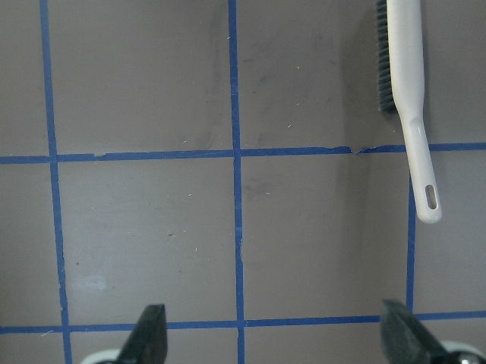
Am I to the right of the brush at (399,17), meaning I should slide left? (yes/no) no
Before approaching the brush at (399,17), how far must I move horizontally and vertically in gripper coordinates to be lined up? Right 159mm / up 219mm.
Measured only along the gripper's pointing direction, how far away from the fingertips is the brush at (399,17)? Roughly 260mm.
